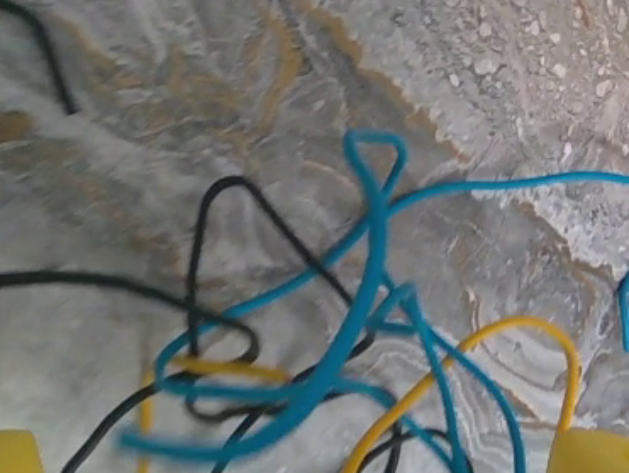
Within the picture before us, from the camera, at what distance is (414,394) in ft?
0.490

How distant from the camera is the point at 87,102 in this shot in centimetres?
10.6

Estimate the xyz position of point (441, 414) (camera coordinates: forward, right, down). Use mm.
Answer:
(156, 29, 41)

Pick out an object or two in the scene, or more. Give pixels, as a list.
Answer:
- yellow cable (521, 321)
- blue cable (378, 268)

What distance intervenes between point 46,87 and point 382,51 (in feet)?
0.211

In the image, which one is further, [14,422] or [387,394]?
[387,394]

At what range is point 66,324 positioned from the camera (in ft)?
0.363

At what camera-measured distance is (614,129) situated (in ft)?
0.551

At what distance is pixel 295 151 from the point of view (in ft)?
0.414

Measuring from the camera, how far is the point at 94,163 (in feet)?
0.356

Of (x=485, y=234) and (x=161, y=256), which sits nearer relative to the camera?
(x=161, y=256)

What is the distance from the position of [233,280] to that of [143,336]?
0.019 meters

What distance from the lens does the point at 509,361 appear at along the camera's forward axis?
16.4 cm

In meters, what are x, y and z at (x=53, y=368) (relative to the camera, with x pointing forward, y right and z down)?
(0.111, -0.044, 0.022)

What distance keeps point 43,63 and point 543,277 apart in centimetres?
12.2

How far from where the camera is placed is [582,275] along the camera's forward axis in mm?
171

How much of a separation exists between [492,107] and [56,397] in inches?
4.19

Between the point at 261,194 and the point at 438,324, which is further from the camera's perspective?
the point at 438,324
